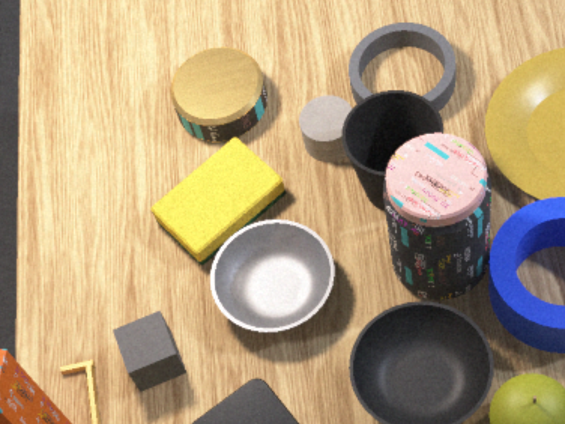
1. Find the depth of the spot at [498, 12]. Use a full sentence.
The spot at [498, 12] lies at roughly 44.1 inches from the camera.
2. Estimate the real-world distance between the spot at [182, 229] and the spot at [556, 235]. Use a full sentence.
The 3D distance between the spot at [182, 229] and the spot at [556, 235] comes to 12.2 inches.
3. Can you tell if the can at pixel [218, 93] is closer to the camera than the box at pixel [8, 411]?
No
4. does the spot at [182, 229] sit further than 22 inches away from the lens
Yes
